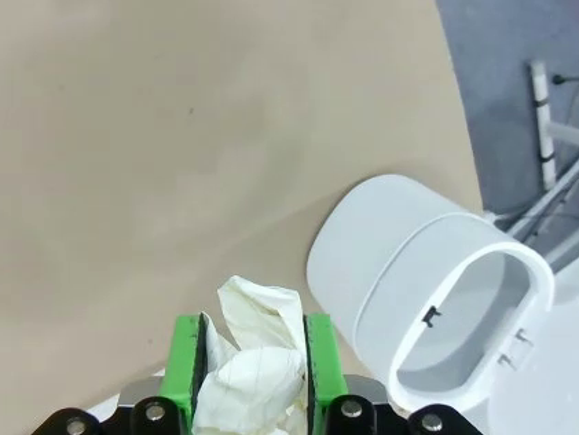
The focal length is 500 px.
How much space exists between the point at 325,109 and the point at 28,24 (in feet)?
0.700

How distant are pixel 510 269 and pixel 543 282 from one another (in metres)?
0.031

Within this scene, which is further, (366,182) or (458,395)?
(366,182)

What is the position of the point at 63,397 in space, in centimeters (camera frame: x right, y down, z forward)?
(-18.7, 15.2, 37.1)

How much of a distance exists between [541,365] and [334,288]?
160mm

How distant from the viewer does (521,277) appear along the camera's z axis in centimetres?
33.4

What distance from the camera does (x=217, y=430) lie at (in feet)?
0.387

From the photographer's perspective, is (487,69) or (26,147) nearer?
(26,147)

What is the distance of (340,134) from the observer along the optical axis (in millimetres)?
370

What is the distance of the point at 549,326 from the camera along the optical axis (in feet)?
1.049

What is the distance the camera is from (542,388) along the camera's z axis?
11.76 inches

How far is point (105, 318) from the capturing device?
358 mm

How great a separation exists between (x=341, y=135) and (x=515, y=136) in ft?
4.965

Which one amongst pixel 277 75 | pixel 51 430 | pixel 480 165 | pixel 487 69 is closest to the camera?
pixel 51 430

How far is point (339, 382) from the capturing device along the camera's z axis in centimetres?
11.3

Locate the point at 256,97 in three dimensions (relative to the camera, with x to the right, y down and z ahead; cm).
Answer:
(-2.2, -8.3, 33.6)

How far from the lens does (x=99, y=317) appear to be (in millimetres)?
356

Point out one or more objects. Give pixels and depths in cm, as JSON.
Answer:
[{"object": "white bin", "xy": [429, 278], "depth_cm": 28.2}]
